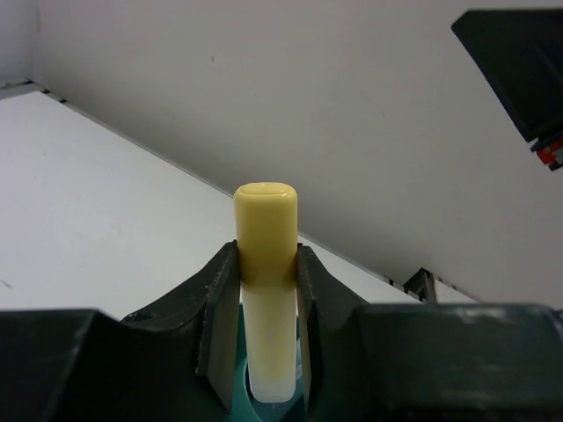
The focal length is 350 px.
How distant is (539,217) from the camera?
516mm

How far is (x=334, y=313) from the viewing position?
77 millimetres

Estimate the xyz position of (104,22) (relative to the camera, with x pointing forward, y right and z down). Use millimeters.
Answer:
(500, -265, -278)

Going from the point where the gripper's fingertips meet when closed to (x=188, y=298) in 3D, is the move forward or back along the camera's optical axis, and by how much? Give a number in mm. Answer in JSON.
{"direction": "back", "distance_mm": 60}

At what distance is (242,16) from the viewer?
1.507 ft

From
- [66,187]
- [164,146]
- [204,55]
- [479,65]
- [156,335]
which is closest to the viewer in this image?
[156,335]

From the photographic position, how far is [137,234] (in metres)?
0.39

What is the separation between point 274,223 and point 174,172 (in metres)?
0.41

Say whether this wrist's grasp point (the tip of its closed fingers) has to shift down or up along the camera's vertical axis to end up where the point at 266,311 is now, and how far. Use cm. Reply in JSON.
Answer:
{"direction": "down", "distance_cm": 2.4}

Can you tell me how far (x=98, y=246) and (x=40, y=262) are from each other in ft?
0.17

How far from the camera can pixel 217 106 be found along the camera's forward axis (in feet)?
1.74

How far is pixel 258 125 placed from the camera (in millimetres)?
531

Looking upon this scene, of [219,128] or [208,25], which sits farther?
[219,128]

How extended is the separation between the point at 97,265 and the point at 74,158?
0.567 ft

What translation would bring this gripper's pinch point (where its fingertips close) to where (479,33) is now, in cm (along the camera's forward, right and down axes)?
(3.4, 11.2, -11.4)

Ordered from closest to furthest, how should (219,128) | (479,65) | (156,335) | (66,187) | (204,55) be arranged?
(156,335)
(479,65)
(66,187)
(204,55)
(219,128)

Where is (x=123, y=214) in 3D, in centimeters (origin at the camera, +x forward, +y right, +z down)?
(40.2, -18.9, 0.3)

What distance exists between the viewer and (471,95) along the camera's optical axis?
451 mm

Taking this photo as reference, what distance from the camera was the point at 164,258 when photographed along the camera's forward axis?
0.38 m

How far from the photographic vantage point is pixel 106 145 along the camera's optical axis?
0.48 metres

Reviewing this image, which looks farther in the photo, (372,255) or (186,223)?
(372,255)

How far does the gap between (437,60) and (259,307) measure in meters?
0.43

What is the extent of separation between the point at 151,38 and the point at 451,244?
567 mm

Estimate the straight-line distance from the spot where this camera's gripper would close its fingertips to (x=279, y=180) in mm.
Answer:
426

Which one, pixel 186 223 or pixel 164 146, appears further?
pixel 164 146

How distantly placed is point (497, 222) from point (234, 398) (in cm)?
50.1

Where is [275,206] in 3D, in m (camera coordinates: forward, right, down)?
(0.127, -0.003, -0.002)
